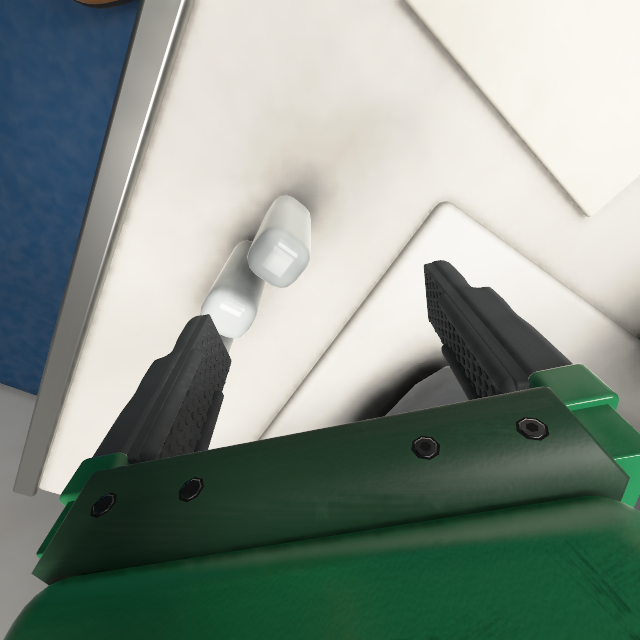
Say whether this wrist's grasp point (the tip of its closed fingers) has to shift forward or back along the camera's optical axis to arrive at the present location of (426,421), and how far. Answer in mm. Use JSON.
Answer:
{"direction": "back", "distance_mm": 91}

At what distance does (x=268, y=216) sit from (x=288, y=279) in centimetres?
5.8

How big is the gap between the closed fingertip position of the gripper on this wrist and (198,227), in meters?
0.21

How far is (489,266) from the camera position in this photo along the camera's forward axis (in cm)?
32.3

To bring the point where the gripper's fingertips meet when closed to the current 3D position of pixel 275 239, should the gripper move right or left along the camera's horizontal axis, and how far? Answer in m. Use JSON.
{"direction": "left", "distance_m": 0.027}

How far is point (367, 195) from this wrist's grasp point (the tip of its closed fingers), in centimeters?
18.9

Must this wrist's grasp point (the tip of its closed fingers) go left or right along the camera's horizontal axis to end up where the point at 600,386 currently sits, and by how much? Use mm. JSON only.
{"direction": "right", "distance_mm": 58}

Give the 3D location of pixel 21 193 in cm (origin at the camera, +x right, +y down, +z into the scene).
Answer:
(-97.0, -41.1, 109.7)

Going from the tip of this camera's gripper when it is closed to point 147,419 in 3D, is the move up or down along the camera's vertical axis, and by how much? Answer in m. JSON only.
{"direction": "down", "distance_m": 0.031}

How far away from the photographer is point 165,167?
286 mm

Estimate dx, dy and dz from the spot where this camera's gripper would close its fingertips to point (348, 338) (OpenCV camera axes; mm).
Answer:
(30, 22, 209)

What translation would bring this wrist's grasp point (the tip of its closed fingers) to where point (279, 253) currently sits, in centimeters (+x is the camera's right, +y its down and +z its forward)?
(-2.5, -3.8, 4.9)

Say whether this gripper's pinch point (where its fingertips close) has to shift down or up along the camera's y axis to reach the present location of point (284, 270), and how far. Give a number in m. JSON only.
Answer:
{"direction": "up", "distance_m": 0.029}

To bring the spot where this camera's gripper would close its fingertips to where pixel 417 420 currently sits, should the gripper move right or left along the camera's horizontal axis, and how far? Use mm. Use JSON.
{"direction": "right", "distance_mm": 18}

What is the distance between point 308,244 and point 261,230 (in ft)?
0.10

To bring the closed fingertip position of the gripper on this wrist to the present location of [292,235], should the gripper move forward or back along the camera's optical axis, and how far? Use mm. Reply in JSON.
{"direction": "forward", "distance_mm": 54}

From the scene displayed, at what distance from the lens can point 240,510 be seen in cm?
5.7

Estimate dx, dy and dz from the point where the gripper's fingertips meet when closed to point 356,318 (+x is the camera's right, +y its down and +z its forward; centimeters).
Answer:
(3.8, 0.0, 20.1)

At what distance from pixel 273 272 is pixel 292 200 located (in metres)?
0.10

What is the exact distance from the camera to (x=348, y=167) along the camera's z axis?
28.9 centimetres
